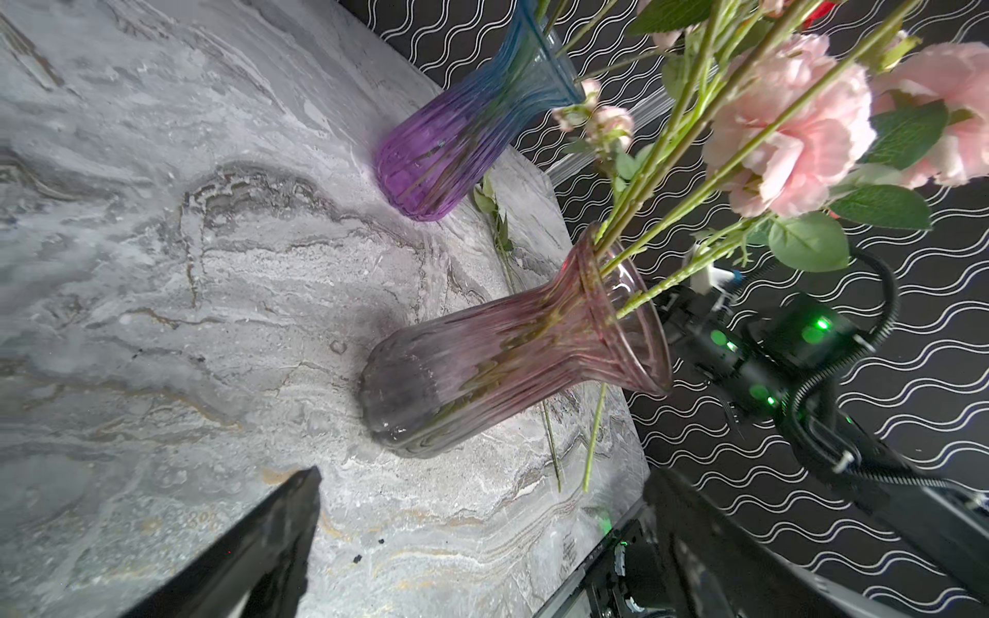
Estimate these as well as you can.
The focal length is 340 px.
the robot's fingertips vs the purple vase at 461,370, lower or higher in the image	lower
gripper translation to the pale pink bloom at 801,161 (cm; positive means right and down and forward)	(15, -7, 11)
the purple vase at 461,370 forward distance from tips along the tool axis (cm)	12
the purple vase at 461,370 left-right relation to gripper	left
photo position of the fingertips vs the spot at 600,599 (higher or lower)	higher
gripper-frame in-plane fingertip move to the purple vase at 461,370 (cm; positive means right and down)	(-2, 6)
